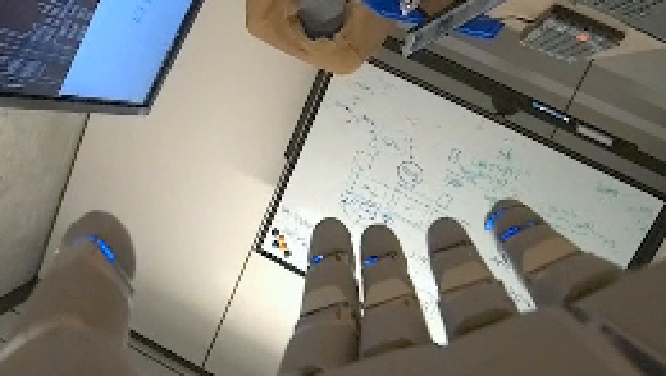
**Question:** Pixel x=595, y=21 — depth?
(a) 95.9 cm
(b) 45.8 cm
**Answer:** a

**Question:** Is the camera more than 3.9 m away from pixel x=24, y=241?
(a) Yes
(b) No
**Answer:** b

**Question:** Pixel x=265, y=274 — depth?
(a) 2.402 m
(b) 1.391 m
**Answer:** a

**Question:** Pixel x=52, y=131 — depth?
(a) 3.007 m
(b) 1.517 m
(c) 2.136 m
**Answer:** c

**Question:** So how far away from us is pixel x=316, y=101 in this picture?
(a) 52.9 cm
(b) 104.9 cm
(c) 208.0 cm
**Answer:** c

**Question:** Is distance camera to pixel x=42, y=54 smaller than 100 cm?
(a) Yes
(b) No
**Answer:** a

